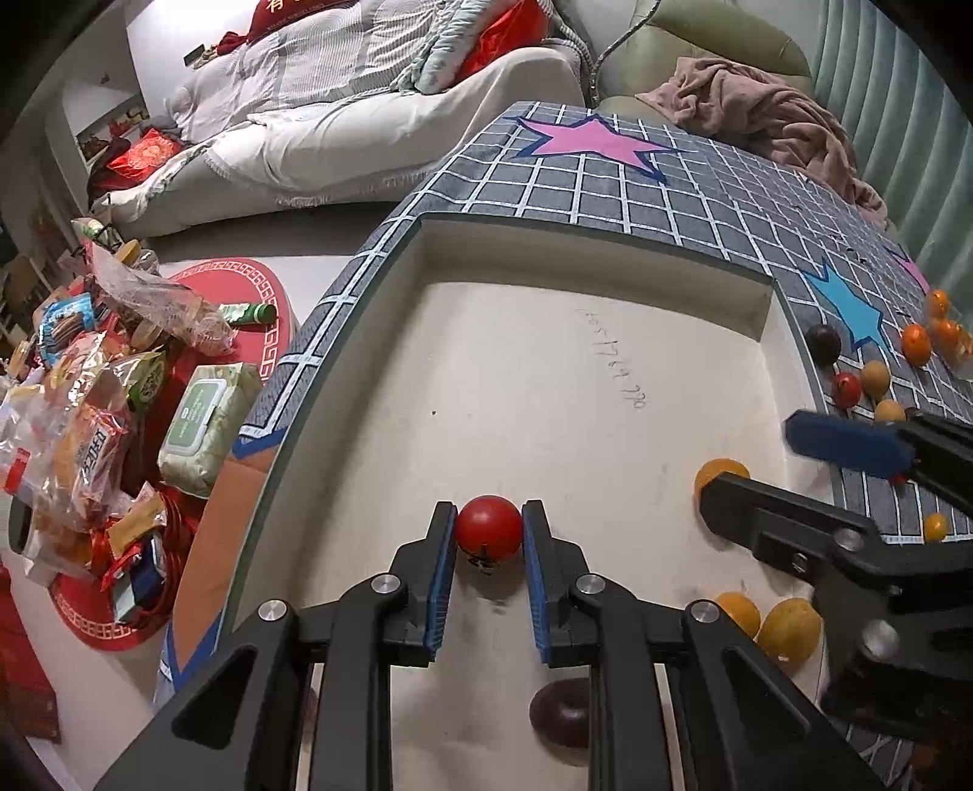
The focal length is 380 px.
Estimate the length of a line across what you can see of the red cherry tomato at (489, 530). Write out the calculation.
Actual span ≈ 2.2 cm
Endpoints: (471, 500), (508, 560)
Span in pixels = sqrt((508 - 471)^2 + (560 - 500)^2) = 70 px
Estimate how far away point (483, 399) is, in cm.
16.0
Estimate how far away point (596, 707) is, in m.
0.05
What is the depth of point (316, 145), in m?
0.82
